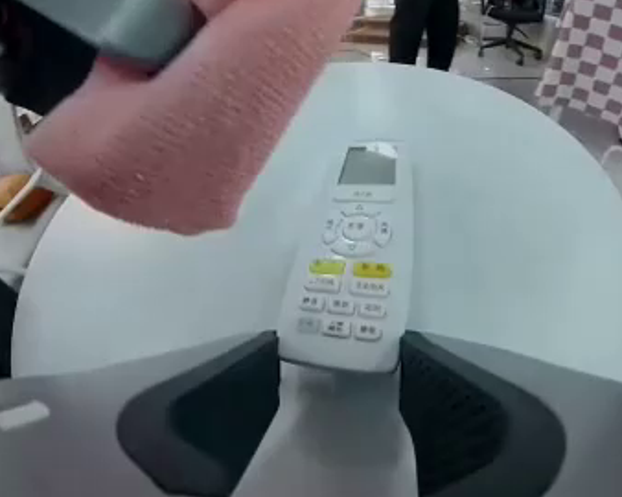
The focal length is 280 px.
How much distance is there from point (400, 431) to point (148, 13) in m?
0.182

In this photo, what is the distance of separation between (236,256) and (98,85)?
12.2 centimetres

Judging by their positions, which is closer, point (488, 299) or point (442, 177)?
point (488, 299)

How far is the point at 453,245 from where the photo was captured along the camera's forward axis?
14.7 centimetres

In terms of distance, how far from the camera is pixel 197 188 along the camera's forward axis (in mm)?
94

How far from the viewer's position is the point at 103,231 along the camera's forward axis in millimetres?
218

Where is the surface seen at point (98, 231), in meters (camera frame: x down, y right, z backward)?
(-0.009, -0.188, -0.219)

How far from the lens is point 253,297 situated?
158 millimetres

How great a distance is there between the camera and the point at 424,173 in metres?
0.187

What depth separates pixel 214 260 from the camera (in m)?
0.180

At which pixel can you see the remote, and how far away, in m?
(350, 260), 0.102 m

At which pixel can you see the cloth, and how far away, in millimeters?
(218, 85), 78 millimeters

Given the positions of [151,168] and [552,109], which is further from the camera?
[552,109]

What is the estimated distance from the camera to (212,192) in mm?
97

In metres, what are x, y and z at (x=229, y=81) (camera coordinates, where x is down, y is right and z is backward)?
(-0.052, -0.028, -0.079)

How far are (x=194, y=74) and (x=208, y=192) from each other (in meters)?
0.040

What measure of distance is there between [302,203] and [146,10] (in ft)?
0.487

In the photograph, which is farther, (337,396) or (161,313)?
(161,313)

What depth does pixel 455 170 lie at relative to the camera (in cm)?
18.1
